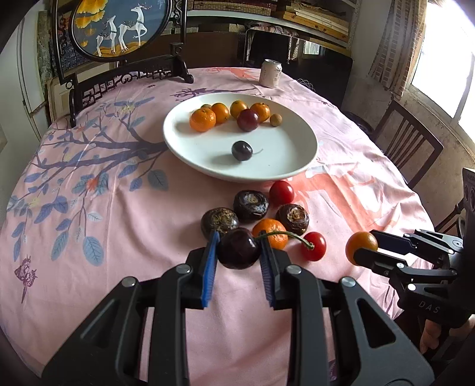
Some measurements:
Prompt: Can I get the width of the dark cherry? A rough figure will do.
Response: About 27 mm

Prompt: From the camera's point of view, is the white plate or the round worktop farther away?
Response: The white plate

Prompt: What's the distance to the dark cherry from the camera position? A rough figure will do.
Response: About 106 mm

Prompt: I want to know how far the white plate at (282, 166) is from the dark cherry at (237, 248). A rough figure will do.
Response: About 186 mm

